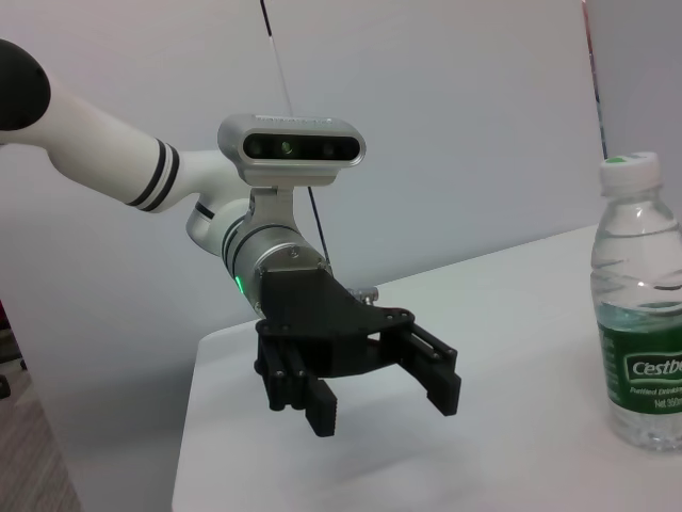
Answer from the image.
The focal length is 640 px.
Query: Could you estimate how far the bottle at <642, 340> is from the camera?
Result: approximately 37.7 cm
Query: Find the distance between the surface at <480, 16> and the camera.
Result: approximately 82.9 cm
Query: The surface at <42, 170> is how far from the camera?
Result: approximately 77.4 cm
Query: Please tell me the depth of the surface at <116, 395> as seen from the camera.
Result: approximately 84.9 cm
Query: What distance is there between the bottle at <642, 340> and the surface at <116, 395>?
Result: approximately 68.1 cm
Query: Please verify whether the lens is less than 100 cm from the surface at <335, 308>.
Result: yes
